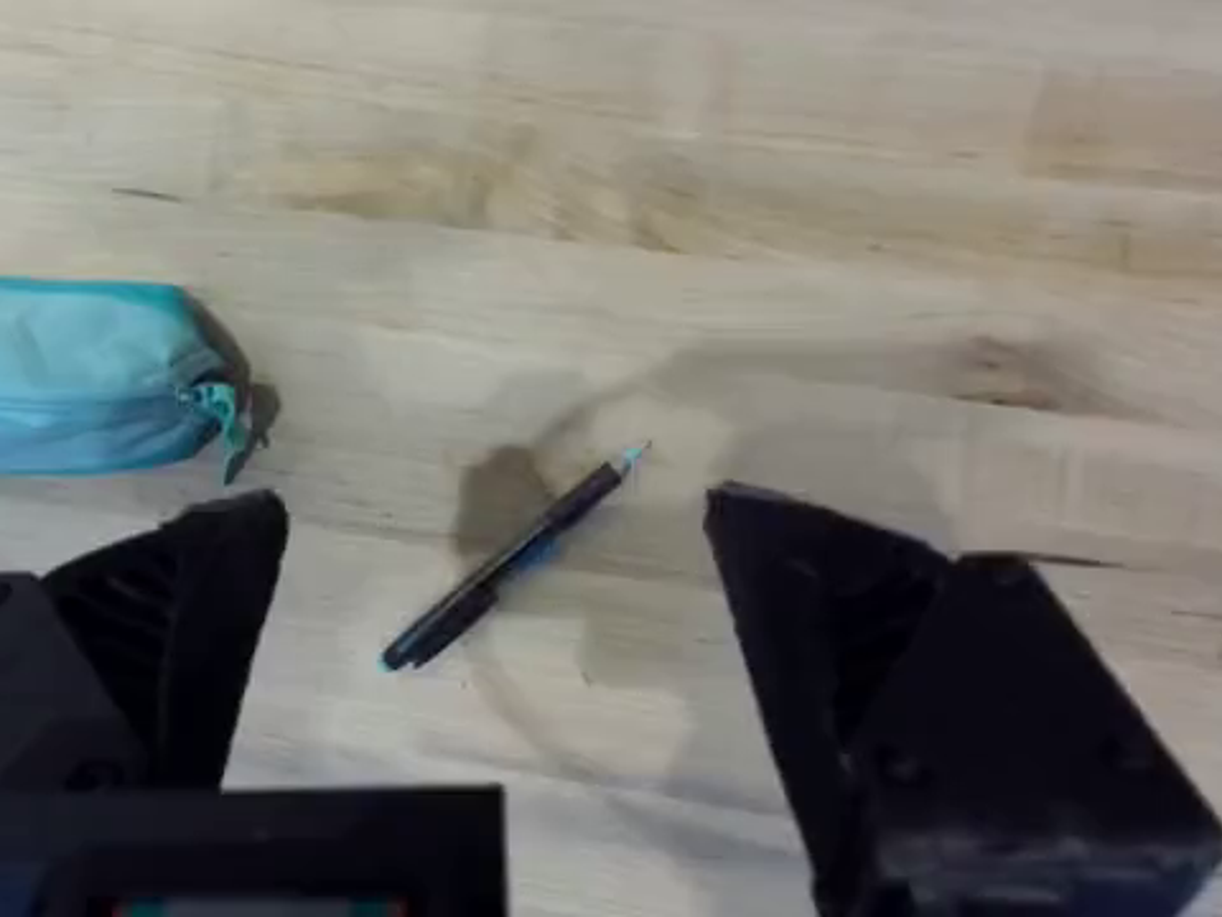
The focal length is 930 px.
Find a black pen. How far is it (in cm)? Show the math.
Pixel: (459, 610)
Edge pixels: (390, 668), (640, 455)
Apparent size = sqrt((640 - 390)^2 + (668 - 455)^2) = 328 px
Physical size ≈ 13.9 cm
Distance from the camera = focal length * physical size / apparent size = 930 * 13.9 / 328 = 39.4 cm
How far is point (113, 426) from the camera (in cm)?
35.4
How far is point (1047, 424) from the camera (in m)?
0.37
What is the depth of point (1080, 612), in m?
0.37
